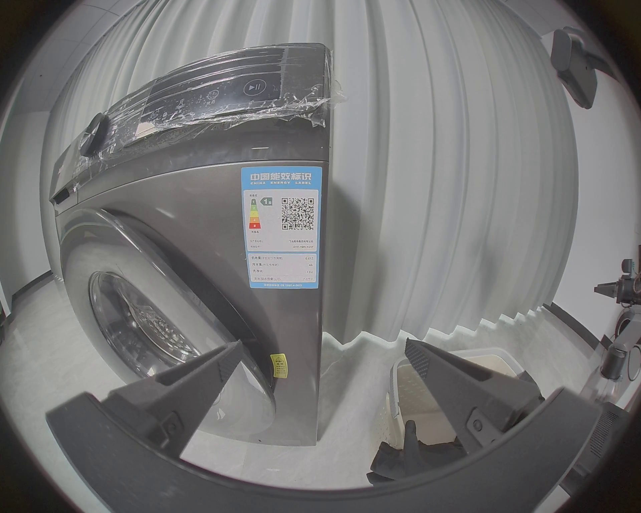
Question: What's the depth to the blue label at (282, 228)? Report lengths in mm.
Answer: 145mm

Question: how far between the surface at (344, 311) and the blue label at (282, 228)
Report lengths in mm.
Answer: 681mm

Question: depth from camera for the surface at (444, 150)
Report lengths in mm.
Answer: 553mm

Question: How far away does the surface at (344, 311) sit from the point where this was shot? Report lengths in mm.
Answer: 754mm

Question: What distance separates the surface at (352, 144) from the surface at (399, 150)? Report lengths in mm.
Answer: 198mm

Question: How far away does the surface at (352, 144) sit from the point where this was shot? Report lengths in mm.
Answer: 552mm

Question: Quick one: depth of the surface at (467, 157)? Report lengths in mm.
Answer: 526mm

